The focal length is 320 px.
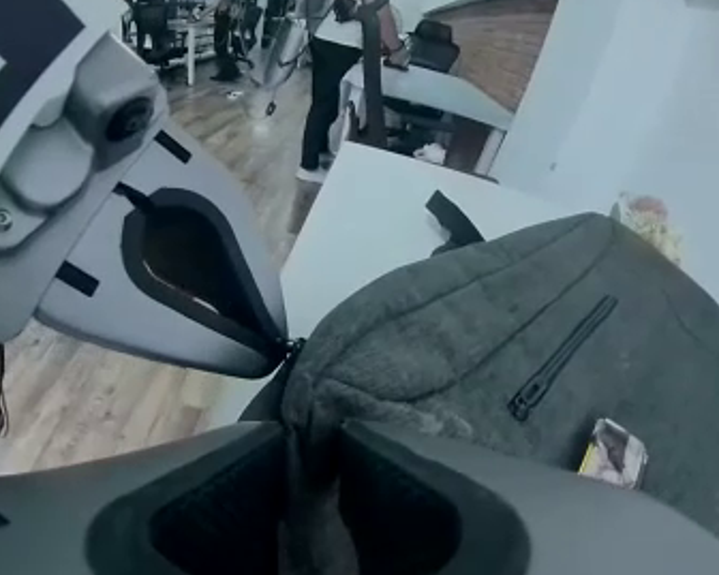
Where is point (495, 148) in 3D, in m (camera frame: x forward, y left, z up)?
(1.432, -0.664, 0.655)

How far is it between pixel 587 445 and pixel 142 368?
1092mm

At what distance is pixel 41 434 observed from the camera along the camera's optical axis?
63.3cm

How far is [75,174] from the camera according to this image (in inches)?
2.66

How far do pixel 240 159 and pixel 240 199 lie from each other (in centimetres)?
211.3

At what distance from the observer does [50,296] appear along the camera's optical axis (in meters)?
0.071

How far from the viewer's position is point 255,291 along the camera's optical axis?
135 mm

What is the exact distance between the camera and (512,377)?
178 mm

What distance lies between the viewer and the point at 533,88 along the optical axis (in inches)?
36.95

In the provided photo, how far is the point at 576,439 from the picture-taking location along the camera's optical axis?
171 mm

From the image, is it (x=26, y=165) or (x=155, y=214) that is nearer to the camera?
(x=26, y=165)

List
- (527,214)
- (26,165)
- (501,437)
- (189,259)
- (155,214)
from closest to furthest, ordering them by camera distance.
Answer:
(26,165) → (155,214) → (189,259) → (501,437) → (527,214)

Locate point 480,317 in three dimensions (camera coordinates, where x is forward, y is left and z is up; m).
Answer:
(0.190, -0.072, -0.018)

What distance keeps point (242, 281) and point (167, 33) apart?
4.224 meters

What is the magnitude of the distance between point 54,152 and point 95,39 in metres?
0.034

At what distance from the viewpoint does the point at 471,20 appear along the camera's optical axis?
2.119 m

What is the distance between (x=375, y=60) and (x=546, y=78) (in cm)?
56.8

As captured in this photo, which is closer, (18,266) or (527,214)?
(18,266)

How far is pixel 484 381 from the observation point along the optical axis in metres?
0.170

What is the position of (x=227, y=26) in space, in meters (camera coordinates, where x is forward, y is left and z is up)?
(3.016, 1.535, 3.180)

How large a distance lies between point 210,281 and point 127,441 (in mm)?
927

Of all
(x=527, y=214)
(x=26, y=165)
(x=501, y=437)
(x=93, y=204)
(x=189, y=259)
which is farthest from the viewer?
(x=527, y=214)
